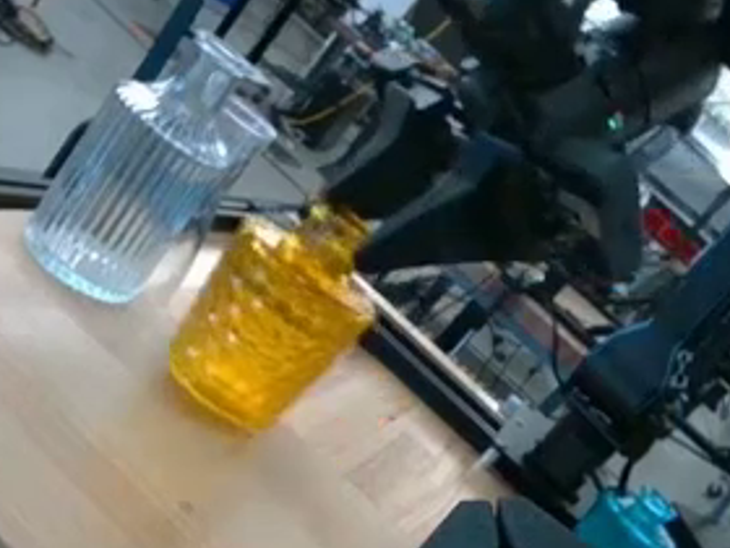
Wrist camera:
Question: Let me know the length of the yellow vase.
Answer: Around 4.2 inches, longest side.

